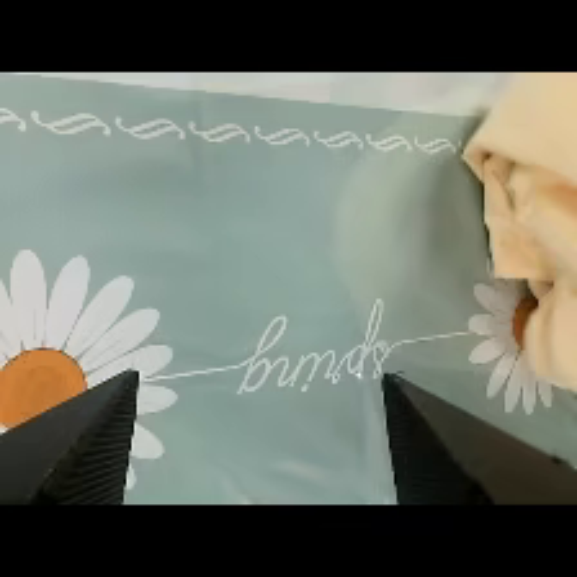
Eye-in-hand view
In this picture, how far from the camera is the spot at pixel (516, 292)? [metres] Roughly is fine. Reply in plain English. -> Seen from the camera, the spot at pixel (516, 292) lies at a depth of 0.40 metres.
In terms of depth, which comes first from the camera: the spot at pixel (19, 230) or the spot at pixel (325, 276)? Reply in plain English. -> In the comparison between the spot at pixel (19, 230) and the spot at pixel (325, 276), the closer to the camera is the spot at pixel (19, 230).
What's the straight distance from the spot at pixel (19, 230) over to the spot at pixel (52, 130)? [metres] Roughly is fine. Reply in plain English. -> The real-world distance between the spot at pixel (19, 230) and the spot at pixel (52, 130) is approximately 0.04 metres.
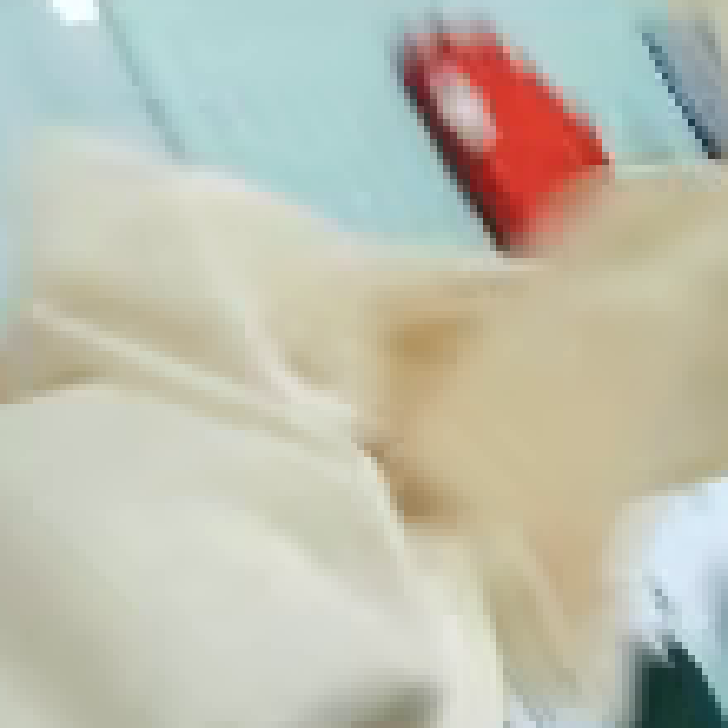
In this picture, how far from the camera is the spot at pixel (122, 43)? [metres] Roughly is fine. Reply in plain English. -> Seen from the camera, the spot at pixel (122, 43) lies at a depth of 0.89 metres.
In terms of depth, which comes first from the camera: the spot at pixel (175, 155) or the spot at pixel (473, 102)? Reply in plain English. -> In the comparison between the spot at pixel (175, 155) and the spot at pixel (473, 102), the closer to the camera is the spot at pixel (175, 155).
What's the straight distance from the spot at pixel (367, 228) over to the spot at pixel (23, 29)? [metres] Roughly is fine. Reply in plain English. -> The real-world distance between the spot at pixel (367, 228) and the spot at pixel (23, 29) is approximately 0.30 metres.
